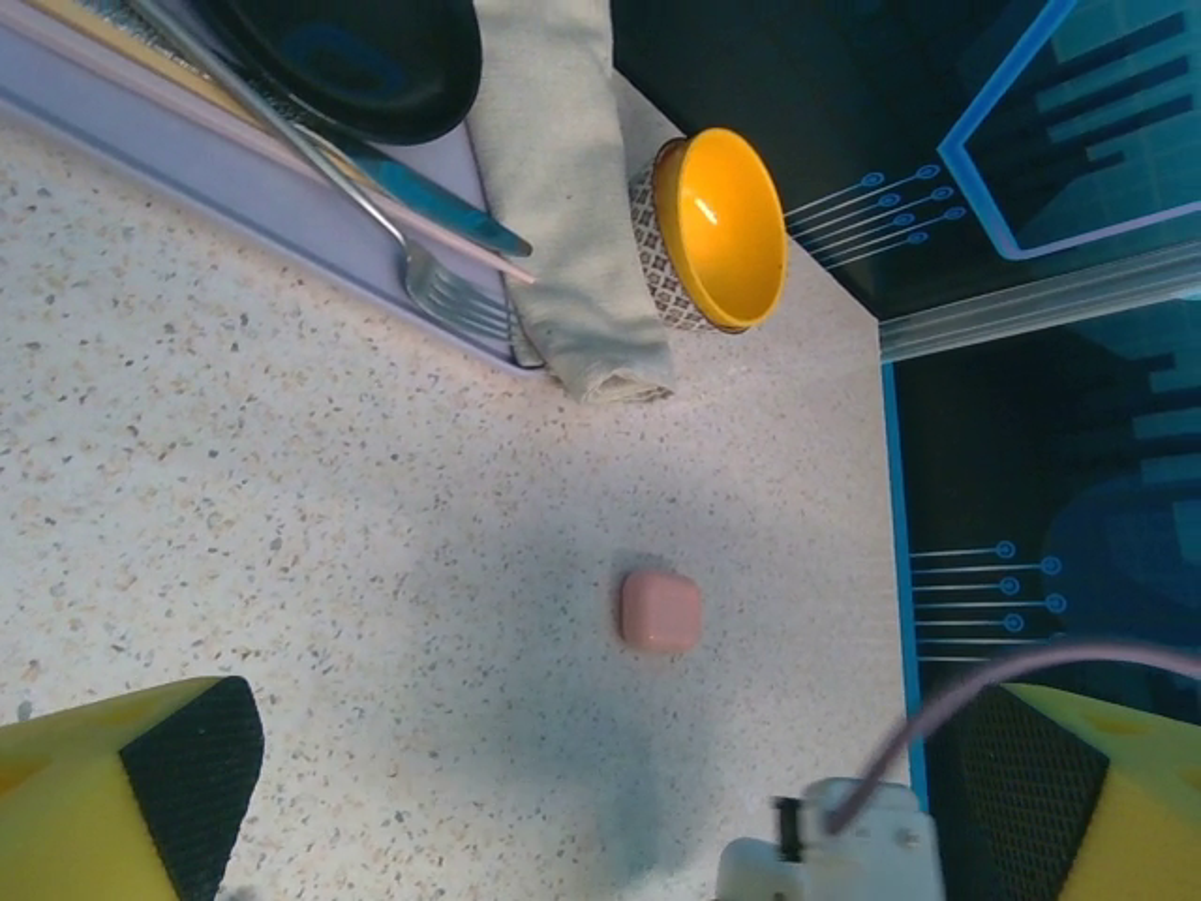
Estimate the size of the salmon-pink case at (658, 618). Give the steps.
Actual size ≈ 4.7 cm
Endpoints: (658, 567), (658, 654)
Apparent size = 654 − 567 = 87 px
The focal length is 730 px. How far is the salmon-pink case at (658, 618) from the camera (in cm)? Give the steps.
Distance from the camera = focal length × actual size ÷ apparent size = 730 × 4.7 ÷ 87 = 39.4 cm
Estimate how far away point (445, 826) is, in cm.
30.1
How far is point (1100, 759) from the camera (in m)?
0.072
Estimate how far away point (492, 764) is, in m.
0.324
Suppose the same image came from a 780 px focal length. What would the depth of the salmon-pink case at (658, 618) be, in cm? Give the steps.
Distance from the camera = focal length × actual size ÷ apparent size = 780 × 4.7 ÷ 87 = 42.1 cm
